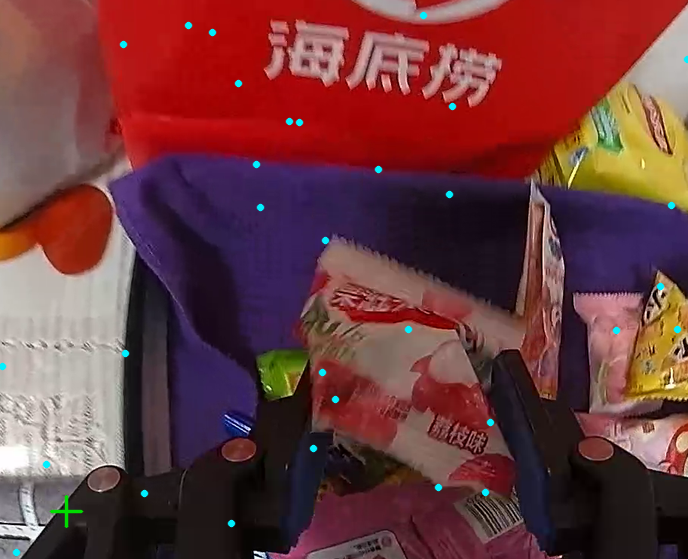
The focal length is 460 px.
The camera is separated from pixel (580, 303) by 228 mm.
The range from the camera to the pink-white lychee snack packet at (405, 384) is 92 mm.
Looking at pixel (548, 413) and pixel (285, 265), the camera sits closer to pixel (548, 413).
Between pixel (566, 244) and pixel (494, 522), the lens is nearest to pixel (494, 522).
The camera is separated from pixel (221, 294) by 200 mm.
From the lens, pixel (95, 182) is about 222 mm away.
